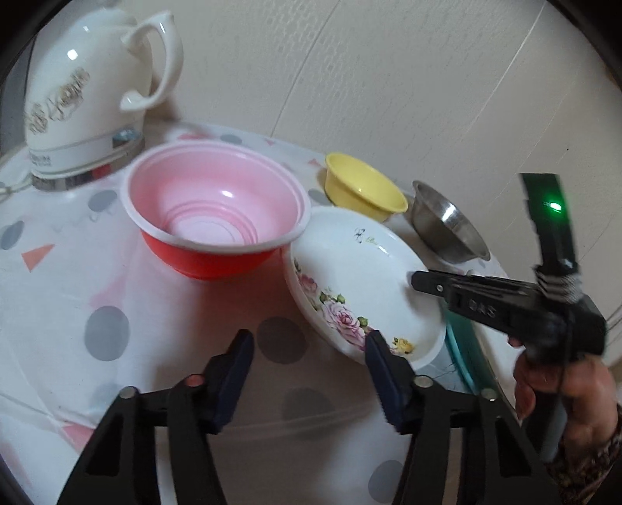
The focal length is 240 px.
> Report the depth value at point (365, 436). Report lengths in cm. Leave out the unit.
11.7
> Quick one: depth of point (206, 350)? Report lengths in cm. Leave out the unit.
11.5
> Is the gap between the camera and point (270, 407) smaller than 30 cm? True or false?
true
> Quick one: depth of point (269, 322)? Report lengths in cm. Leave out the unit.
14.3
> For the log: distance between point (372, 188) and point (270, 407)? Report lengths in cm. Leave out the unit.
29.9
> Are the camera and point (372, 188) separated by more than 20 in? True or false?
false
